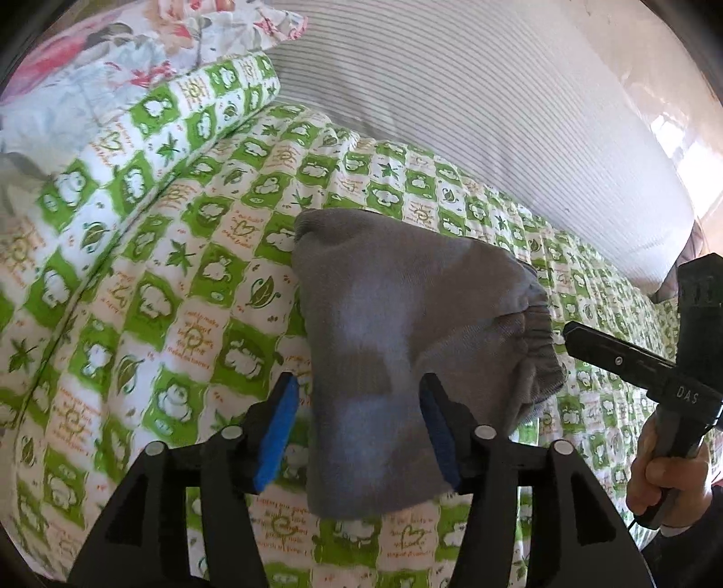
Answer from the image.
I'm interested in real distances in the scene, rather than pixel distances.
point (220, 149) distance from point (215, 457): 26 centimetres
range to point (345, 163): 24 centimetres
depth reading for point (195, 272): 15 centimetres
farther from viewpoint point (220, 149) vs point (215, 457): point (220, 149)
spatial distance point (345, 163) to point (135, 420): 25 centimetres
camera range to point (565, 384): 21 centimetres
